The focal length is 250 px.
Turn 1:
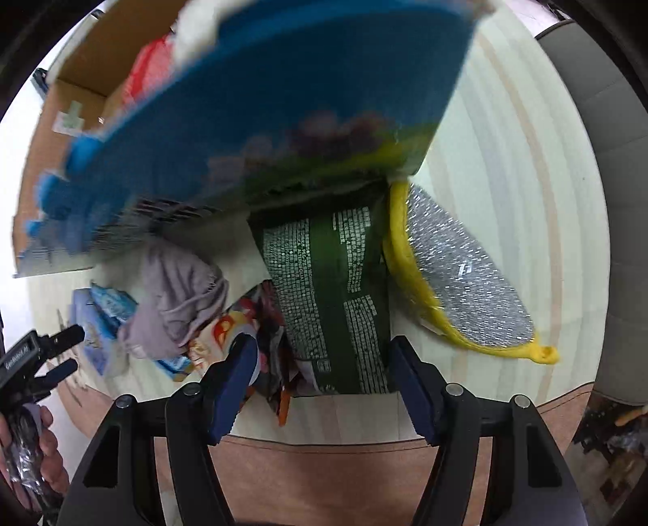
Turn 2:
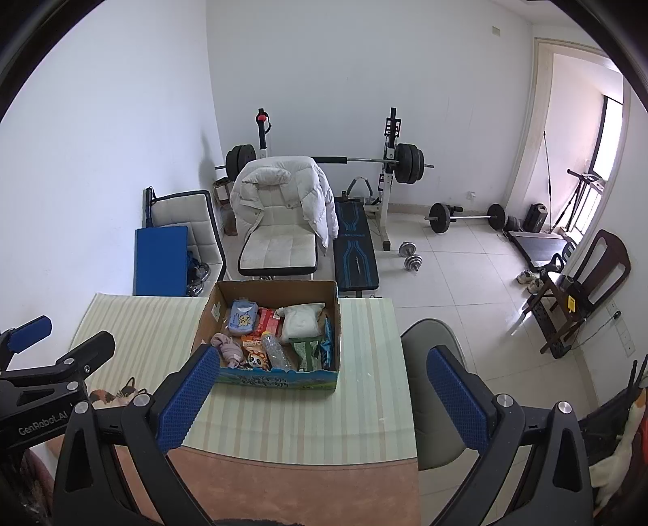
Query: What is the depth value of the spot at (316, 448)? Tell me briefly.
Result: Roughly 45.5 cm from the viewpoint.
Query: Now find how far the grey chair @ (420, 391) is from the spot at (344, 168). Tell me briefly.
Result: ~195.3 cm
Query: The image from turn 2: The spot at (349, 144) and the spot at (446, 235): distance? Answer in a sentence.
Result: It comes to 124.7 cm.
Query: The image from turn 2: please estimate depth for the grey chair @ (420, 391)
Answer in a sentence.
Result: Its depth is about 52.5 cm.
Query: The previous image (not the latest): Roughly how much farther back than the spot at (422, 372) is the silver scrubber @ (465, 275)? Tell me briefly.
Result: About 3.8 cm further away.
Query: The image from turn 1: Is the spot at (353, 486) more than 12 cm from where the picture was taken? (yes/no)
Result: Yes
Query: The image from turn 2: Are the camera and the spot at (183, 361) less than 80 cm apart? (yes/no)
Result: Yes
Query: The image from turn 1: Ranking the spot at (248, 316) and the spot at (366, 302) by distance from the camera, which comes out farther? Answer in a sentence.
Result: That would be the spot at (248, 316).
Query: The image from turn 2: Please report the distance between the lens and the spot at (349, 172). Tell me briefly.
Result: Around 206.1 cm.
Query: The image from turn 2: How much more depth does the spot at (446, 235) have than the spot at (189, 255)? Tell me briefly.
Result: About 92.8 cm.
